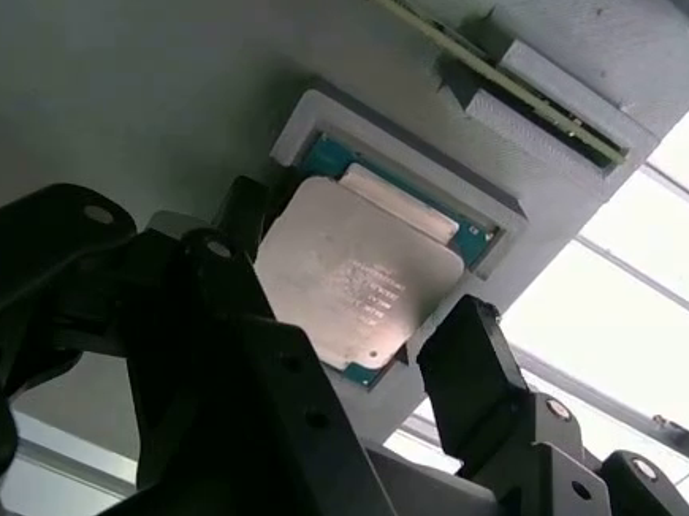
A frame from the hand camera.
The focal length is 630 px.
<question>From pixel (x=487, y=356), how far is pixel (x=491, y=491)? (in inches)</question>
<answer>Approx. 1.4 inches.</answer>
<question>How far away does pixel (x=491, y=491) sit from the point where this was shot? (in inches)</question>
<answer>Approx. 3.9 inches.</answer>
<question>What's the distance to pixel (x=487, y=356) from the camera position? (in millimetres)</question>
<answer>Approx. 130 millimetres.</answer>
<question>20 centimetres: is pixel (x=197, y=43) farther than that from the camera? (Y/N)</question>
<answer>N.</answer>
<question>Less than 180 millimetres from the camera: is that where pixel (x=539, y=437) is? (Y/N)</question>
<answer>Y.</answer>
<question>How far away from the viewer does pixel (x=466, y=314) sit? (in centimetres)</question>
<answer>Approx. 14.5 centimetres.</answer>
